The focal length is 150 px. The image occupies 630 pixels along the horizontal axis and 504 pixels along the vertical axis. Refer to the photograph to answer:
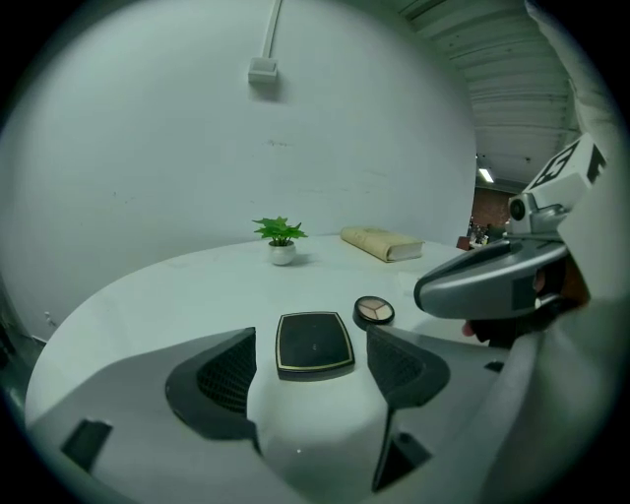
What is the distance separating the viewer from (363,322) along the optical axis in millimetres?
157

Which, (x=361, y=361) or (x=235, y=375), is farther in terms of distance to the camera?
(x=361, y=361)

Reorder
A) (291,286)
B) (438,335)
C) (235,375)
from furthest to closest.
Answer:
(291,286)
(438,335)
(235,375)

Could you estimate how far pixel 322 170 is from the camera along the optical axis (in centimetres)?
49.8

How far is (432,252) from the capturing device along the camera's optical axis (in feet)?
1.470

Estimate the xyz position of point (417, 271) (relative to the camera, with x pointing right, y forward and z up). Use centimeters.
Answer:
(24.4, 30.7, -4.0)

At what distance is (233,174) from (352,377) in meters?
0.548

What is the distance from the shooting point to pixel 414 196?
70.1cm

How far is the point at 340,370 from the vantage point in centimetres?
10.3

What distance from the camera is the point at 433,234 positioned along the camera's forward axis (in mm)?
880

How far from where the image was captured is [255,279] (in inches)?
10.33

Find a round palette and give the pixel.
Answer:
(374, 311)

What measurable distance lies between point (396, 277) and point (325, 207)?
1.224 ft

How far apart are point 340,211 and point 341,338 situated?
20.47 inches

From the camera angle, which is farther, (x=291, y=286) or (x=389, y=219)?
(x=389, y=219)

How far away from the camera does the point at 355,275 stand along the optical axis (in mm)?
289

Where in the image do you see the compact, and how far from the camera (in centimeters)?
[314,343], 12.1 centimeters

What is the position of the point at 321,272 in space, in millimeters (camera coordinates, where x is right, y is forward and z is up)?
(15, 297, -36)

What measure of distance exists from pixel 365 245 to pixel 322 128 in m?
0.448
